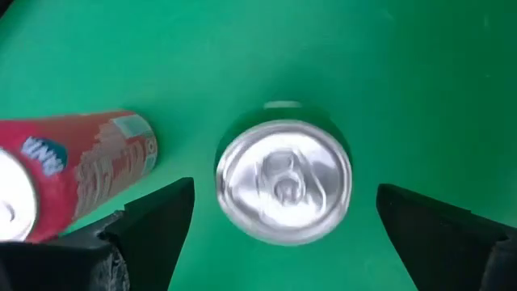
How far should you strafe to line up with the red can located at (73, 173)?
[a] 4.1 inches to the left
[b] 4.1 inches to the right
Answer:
a
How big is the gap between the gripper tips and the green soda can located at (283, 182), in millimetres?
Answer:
11 millimetres
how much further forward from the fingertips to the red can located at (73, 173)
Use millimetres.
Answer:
20 millimetres
